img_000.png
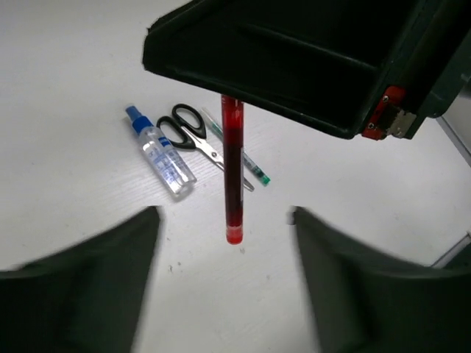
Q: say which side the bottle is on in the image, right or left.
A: Left
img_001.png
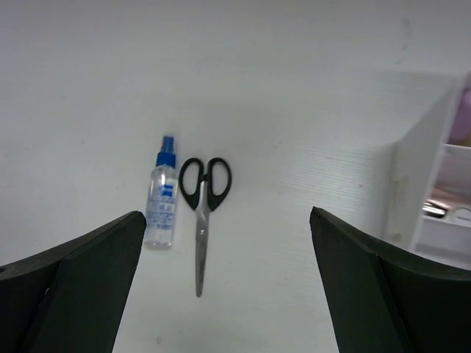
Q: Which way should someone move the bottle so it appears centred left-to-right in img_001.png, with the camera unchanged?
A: Right
